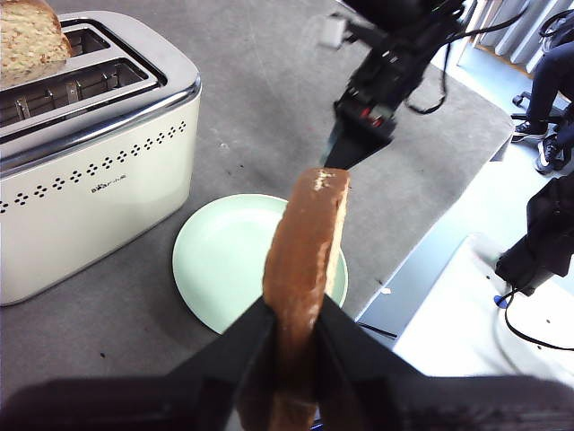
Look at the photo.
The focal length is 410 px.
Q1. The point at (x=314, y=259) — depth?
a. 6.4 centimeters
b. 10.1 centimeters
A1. b

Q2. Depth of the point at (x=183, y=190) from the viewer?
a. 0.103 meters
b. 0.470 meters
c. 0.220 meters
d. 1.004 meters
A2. b

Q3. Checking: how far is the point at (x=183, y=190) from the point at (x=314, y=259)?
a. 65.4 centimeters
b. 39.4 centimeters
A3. b

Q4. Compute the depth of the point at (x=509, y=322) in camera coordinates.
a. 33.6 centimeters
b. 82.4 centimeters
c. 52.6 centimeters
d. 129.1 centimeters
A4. c

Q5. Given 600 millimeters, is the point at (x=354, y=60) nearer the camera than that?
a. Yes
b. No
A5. b

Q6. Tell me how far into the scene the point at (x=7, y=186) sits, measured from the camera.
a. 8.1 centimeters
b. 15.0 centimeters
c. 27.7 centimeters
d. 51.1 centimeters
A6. c

